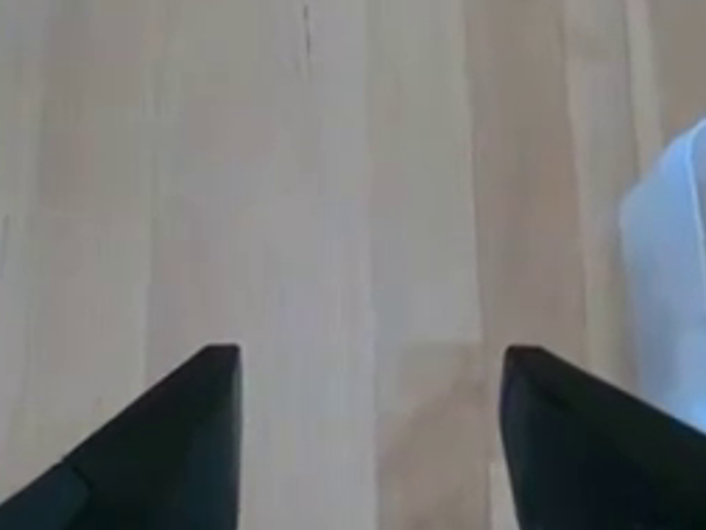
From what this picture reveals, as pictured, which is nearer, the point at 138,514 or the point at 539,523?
the point at 138,514

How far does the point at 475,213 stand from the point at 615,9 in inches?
5.16

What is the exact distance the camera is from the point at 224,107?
385 millimetres

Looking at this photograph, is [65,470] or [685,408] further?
[685,408]

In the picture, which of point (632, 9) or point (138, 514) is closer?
point (138, 514)

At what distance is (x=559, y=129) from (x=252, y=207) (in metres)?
0.148

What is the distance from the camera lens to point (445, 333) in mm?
386

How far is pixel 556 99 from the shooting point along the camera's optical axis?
16.81 inches

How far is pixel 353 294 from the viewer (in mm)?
380

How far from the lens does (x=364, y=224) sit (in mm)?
389

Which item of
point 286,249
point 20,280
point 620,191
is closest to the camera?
point 20,280

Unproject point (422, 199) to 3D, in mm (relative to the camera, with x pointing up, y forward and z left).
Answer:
(29, 398, -29)

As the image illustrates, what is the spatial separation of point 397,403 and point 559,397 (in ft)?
0.931

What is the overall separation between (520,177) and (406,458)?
0.136 m

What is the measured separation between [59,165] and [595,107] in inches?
9.61

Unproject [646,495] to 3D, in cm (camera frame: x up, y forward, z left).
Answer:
(-1.9, 7.6, -2.3)

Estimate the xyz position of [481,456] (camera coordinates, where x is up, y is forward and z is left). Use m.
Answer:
(-0.078, 0.378, -0.051)

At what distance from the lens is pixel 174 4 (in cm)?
39.0

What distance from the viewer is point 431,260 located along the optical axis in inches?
15.45

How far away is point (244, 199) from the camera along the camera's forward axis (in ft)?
1.240

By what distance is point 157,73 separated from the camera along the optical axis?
0.381m

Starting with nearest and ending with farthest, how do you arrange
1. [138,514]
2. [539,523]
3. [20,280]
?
[138,514] < [539,523] < [20,280]

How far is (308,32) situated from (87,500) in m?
0.358
